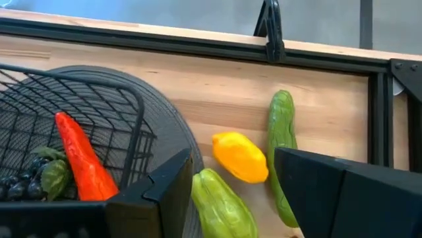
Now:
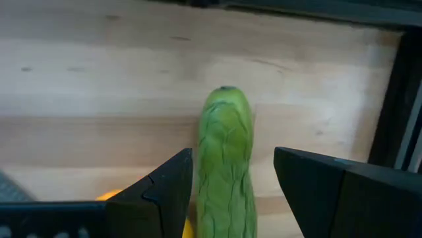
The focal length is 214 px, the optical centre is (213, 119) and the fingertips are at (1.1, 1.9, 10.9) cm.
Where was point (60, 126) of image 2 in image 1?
[210, 105]
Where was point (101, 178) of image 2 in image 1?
[220, 130]
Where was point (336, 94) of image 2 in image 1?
[336, 104]
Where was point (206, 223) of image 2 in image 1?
[273, 142]
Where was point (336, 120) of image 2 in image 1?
[340, 117]
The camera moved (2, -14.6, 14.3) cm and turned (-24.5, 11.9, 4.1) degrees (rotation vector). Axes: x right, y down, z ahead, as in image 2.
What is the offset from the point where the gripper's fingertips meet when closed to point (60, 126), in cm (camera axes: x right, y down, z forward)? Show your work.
Same point in image 1: (210, 105)
Lens distortion: small
Corrected for the turn = (210, 105) rotated by (24.5, -11.9, -4.1) degrees = (156, 4)
Disparity in y = 4 − 126 = -122 px
Pixels from centre = 4 − 119 = -115 px
Depth = (focal length × move down − pixels from centre × move ahead) / disparity = (214 × (-14.6) − (-115) × 14.3) / (-122) = (-3124.4 − (-1644.5)) / (-122) = -1479.9 / (-122) = 12.1 cm
Right of the camera = (x − centre x) × depth / focal length = (60 − 213) × 12.1 / 214 = -8.7 cm
Down from the camera = (y − centre y) × depth / focal length = (126 − 119) × 12.1 / 214 = 0.4 cm
Offset = (right, down, depth) − fingertips = (-8.7, 0.4, 12.1) − (1.1, 1.9, 10.9) = (-9.8, -1.5, 1.2) cm
Between the fingers? no
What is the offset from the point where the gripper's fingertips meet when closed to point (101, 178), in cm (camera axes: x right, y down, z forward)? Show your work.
Same point in image 1: (220, 130)
Lens distortion: small
Corrected for the turn = (220, 130) rotated by (24.5, -11.9, -4.1) degrees = (171, 35)
Disparity in y = 35 − 178 = -143 px
Pixels from centre = 35 − 119 = -84 px
Depth = (focal length × move down − pixels from centre × move ahead) / disparity = (214 × (-14.6) − (-84) × 14.3) / (-143) = (-3124.4 − (-1201.2)) / (-143) = -1923.2 / (-143) = 13.4 cm
Right of the camera = (x − centre x) × depth / focal length = (101 − 213) × 13.4 / 214 = -7.0 cm
Down from the camera = (y − centre y) × depth / focal length = (178 − 119) × 13.4 / 214 = 3.7 cm
Offset = (right, down, depth) − fingertips = (-7.0, 3.7, 13.4) − (1.1, 1.9, 10.9) = (-8.1, 1.8, 2.5) cm
Between the fingers? no
